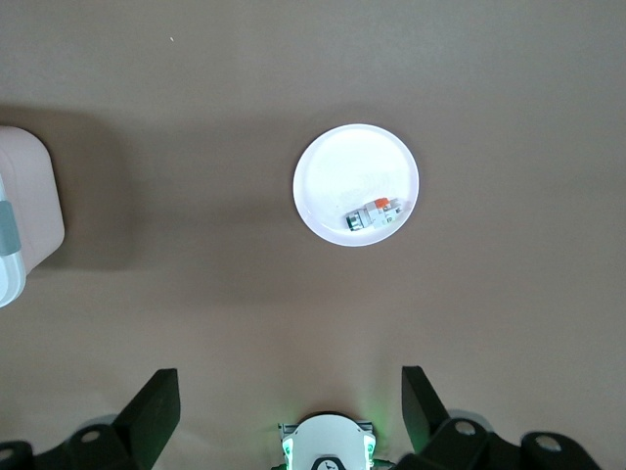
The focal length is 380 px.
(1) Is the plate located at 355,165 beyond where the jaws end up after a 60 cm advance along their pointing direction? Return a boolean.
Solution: false
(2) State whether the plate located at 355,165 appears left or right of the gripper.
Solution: right
